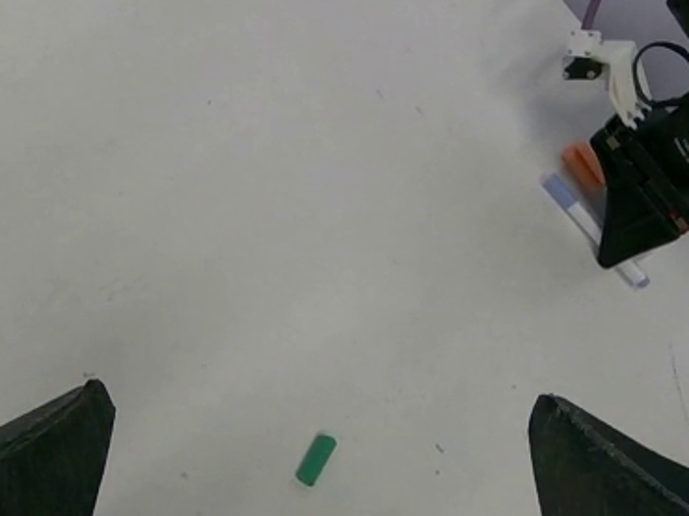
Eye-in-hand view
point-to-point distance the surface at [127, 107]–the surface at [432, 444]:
11.6 in
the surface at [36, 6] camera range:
18.9 in
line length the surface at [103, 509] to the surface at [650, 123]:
17.5 in
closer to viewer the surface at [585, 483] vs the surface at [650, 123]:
the surface at [585, 483]
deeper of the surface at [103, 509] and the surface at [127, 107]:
the surface at [127, 107]
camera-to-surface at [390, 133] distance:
22.5 in
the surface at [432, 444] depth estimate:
18.6 in
